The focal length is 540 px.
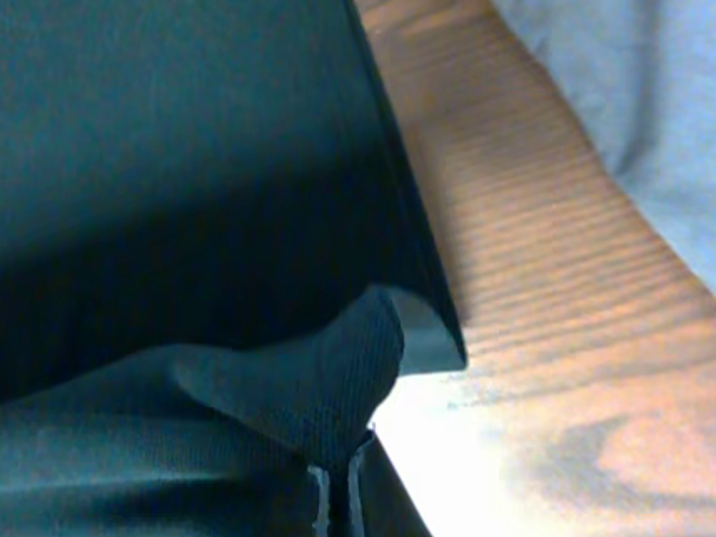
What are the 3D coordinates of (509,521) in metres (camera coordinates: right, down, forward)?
(0.066, 0.111, 0.238)

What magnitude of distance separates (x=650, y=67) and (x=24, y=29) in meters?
0.269

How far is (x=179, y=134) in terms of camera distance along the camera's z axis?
0.241 metres

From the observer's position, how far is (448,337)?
0.773ft

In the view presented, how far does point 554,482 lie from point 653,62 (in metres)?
0.176

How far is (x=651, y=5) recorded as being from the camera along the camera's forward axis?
212mm

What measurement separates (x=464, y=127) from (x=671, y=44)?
0.268 ft

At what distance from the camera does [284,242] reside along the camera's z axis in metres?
0.240

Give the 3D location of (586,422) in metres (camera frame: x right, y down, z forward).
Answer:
(0.097, 0.066, 0.234)

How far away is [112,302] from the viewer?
24.9cm

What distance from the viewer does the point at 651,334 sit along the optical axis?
230mm

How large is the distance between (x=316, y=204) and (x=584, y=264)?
11.7cm

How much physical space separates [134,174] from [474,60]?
158mm

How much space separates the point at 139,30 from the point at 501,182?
0.564 feet

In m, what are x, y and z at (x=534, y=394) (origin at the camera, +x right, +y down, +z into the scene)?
(0.076, 0.054, 0.235)

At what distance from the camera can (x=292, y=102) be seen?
0.235 m

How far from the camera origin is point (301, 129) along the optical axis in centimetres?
23.6

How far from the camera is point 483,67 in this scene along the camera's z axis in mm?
231
